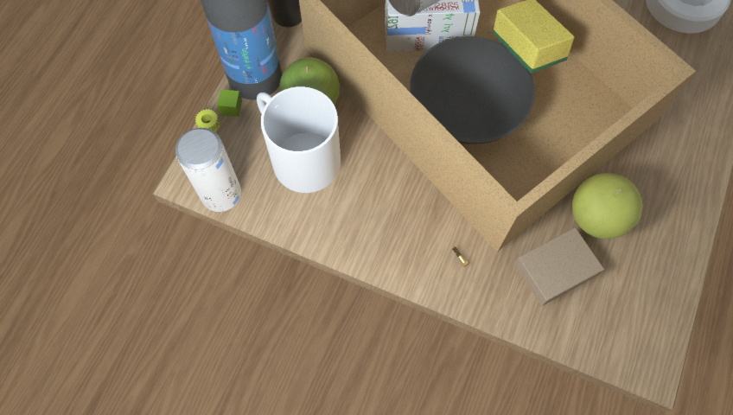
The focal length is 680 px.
<question>Depth to the bowl at (474, 88), please. (Unit: inches)</question>
<answer>37.0</answer>
<question>Tell me which of point (62, 306) and the mug at (301, 131) is more distant from the lens.</question>
<answer>point (62, 306)</answer>
<question>closer one? the box at (430, 25) / point (499, 220)</question>
<answer>point (499, 220)</answer>
